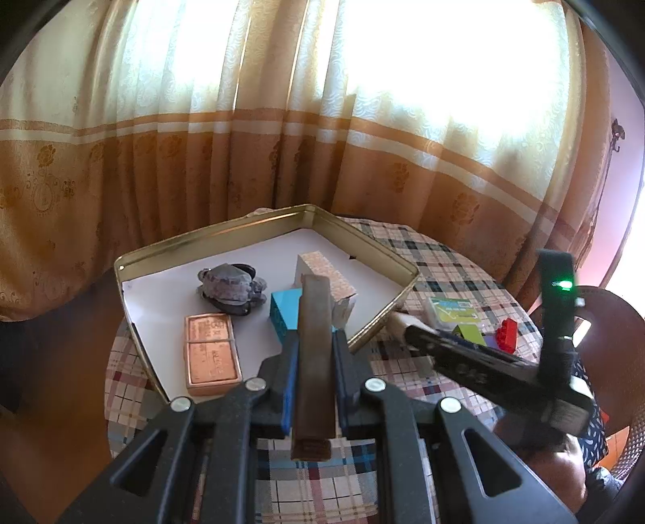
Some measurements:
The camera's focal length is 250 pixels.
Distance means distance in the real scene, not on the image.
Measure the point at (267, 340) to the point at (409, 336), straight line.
About 12.8 cm
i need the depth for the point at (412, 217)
About 53.9 cm
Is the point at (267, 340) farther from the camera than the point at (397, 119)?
No
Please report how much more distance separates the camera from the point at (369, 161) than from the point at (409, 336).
About 31.5 cm
